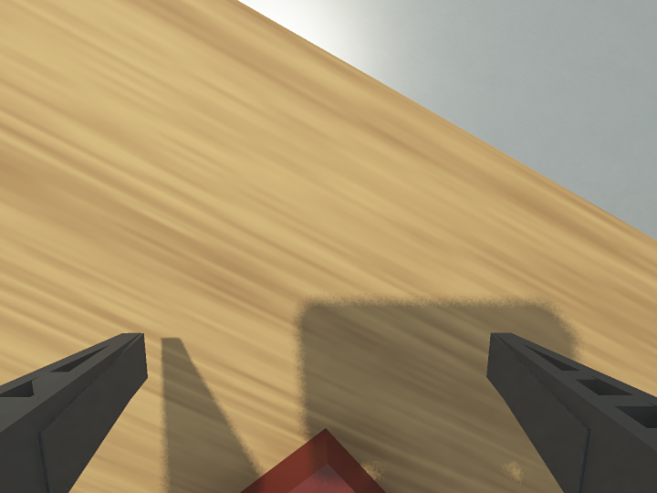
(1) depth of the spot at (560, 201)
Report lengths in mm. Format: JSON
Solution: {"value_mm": 115}
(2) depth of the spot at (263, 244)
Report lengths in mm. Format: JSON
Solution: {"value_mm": 114}
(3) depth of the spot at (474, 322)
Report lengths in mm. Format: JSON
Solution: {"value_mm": 121}
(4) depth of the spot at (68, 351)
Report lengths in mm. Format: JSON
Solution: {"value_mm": 118}
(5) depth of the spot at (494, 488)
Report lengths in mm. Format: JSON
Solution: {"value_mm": 133}
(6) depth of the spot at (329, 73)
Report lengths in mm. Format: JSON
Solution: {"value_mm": 106}
